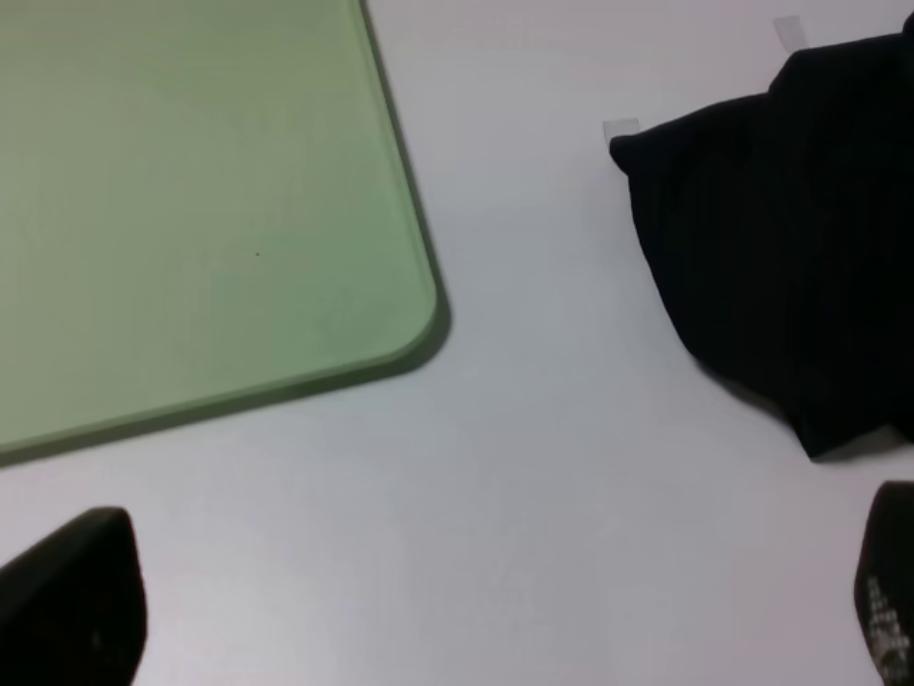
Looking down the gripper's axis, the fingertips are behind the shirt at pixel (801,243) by 0.29 m.
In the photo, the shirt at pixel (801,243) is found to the right of the gripper.
